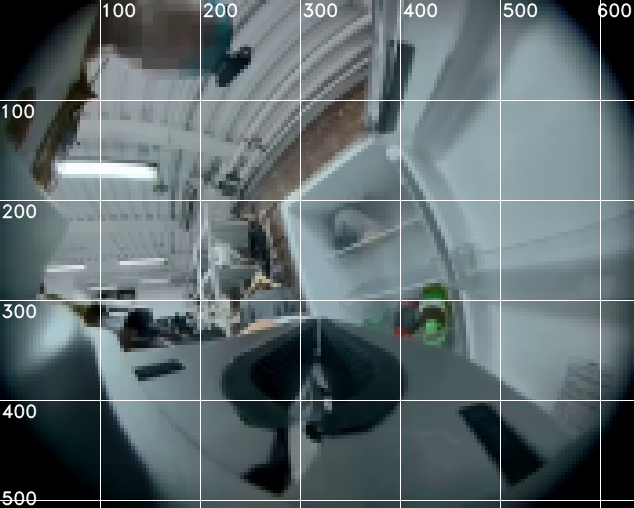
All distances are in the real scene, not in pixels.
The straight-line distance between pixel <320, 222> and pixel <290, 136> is 44.8in.
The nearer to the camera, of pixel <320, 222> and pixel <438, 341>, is pixel <438, 341>.
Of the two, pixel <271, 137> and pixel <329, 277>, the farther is pixel <271, 137>.
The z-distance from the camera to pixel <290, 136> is 48.2in.
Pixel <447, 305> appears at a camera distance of 14.5in.
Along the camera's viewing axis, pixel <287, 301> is 29.8in out.
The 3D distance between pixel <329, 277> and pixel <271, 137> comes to 52.4in.
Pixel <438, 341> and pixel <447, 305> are 4.7in apart.
